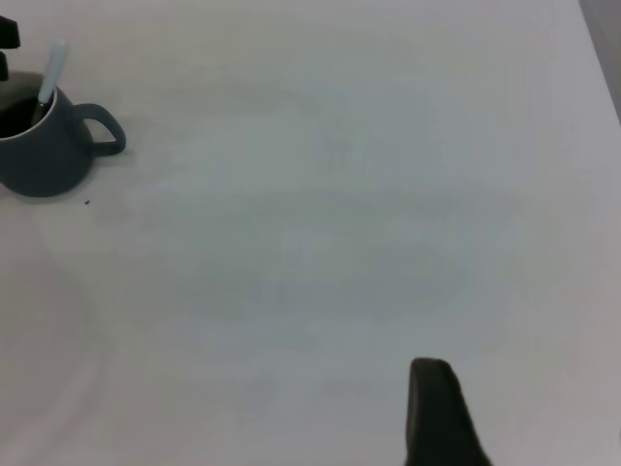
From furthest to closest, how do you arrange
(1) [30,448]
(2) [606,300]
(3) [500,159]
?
(3) [500,159], (2) [606,300], (1) [30,448]

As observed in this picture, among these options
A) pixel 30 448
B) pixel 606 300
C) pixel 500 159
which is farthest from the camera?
pixel 500 159

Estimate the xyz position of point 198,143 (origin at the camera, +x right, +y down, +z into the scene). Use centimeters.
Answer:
(-10.8, -9.6, 59.8)

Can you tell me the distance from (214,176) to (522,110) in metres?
0.33

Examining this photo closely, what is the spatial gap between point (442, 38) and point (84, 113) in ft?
1.29

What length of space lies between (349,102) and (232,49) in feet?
0.49

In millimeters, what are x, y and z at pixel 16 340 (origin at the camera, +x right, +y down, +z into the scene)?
(-242, 86, 500)

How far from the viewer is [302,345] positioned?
1.626ft

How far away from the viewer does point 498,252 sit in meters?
0.54

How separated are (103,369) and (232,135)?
0.847 ft

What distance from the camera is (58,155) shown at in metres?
0.53

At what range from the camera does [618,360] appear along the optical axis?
49.1 cm

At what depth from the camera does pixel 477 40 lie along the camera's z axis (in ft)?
2.19

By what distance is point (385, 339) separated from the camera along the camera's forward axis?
498 millimetres

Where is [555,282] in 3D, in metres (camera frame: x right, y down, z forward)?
(0.220, 0.040, 0.524)

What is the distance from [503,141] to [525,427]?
0.925 ft

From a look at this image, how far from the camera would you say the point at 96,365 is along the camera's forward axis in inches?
19.22

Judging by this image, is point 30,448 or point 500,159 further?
point 500,159

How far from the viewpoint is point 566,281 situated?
0.53 metres

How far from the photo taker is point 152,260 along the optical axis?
53.4 centimetres

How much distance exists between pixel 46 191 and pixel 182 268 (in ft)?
0.51

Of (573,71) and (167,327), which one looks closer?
(167,327)

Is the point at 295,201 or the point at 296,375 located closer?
the point at 296,375
